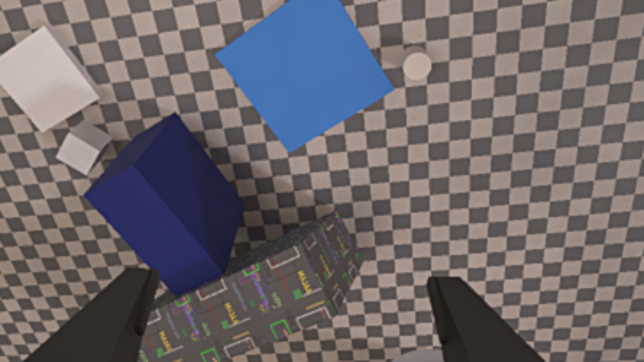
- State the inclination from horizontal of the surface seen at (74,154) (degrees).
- 0 deg
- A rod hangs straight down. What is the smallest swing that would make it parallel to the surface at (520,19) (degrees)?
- 90 deg
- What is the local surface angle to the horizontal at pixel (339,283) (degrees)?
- 90 deg
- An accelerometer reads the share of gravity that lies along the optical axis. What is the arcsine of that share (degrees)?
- 61 deg
